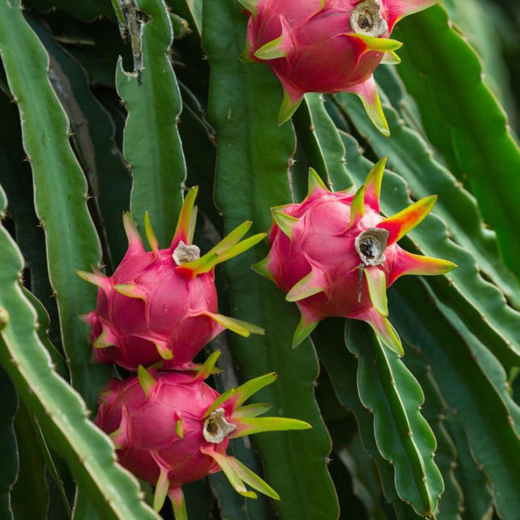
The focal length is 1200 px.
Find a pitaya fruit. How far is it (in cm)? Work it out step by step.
Location: (185, 430)
Edges: (97, 418), (309, 427)
Size in the image = √((309 − 97)² + (427 − 418)²) = 212 px
Actual size ≈ 15.5 cm
Distance from the camera = focal length × actual size ÷ size in the image = 1200 × 15.5 ÷ 212 = 87.7 cm
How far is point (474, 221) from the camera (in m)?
1.201
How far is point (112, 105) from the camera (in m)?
1.144
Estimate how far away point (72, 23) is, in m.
1.154
